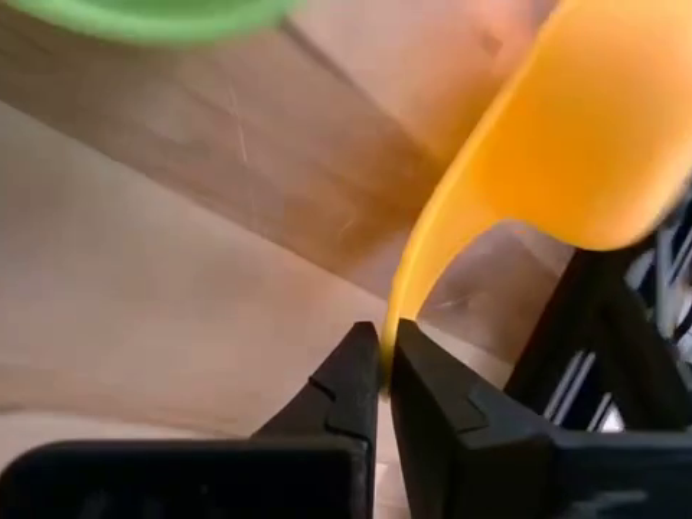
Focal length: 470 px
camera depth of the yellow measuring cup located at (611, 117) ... 11 cm.
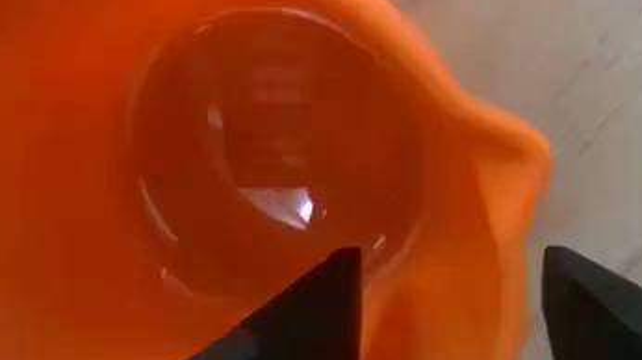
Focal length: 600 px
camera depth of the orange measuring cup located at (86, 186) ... 12 cm.
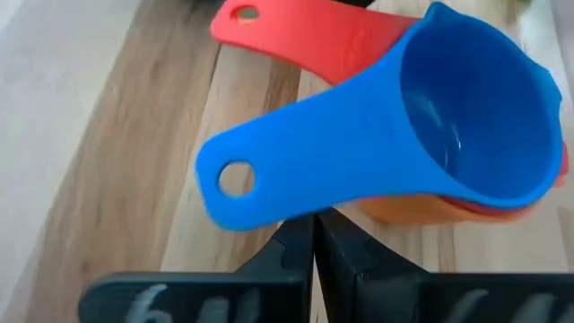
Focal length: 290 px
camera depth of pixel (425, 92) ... 14 cm.
